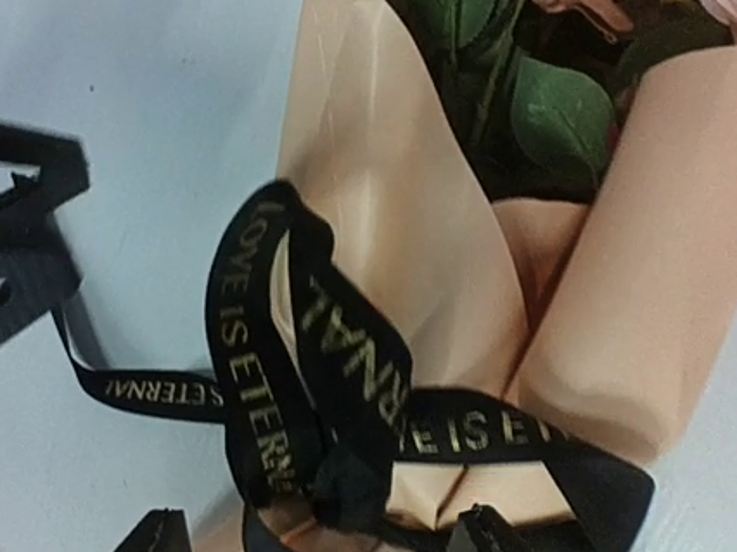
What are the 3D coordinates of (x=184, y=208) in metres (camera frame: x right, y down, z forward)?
(-0.087, -0.032, 0.272)

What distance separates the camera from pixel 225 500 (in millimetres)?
274

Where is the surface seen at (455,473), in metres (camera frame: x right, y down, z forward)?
(0.028, 0.062, 0.180)

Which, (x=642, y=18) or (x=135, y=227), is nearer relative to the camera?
(x=642, y=18)

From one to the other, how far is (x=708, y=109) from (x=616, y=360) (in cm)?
7.2

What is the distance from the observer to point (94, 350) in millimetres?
294

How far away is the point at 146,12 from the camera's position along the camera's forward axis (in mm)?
275

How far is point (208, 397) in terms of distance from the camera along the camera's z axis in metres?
0.27

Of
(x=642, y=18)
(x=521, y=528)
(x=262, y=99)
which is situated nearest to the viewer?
(x=642, y=18)

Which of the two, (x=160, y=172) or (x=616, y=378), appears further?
(x=160, y=172)

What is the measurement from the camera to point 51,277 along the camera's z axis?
0.382ft

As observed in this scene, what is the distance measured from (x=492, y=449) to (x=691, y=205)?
0.277 feet

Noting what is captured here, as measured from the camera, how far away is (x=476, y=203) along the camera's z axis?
15.5 cm

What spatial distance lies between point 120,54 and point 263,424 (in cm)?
21.8

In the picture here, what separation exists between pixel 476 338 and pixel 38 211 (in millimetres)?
134

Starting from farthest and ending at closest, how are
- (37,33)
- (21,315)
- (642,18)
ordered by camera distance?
(37,33) > (642,18) > (21,315)

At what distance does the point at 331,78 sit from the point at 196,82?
0.13 m

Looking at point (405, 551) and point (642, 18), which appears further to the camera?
point (405, 551)

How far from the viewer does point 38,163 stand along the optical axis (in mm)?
149

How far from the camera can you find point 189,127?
0.882ft

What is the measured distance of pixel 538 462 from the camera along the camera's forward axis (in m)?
0.16

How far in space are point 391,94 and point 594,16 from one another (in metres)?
0.07

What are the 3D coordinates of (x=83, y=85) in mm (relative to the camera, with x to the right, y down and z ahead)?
(-155, -104, 289)
